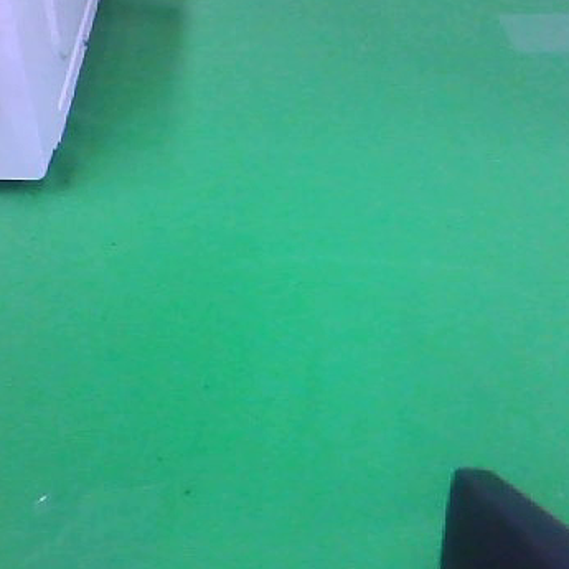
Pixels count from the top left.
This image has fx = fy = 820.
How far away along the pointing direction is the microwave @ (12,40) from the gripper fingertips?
~36.9 centimetres.

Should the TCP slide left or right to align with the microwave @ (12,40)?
Left.

